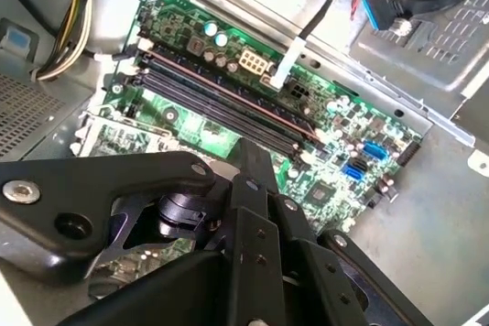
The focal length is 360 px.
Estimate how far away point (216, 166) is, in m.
0.13
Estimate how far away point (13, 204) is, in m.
0.07
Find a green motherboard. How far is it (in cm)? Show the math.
Position in the image: (348, 148)
Edge pixels: (119, 68), (396, 191)
Span in pixels = √((396 - 119)² + (191 - 68)²) = 303 px
True span ≈ 24.3 cm
Depth = focal length × true span / span in pixels = 360 × 24.3 / 303 = 28.9 cm
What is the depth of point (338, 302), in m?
0.08
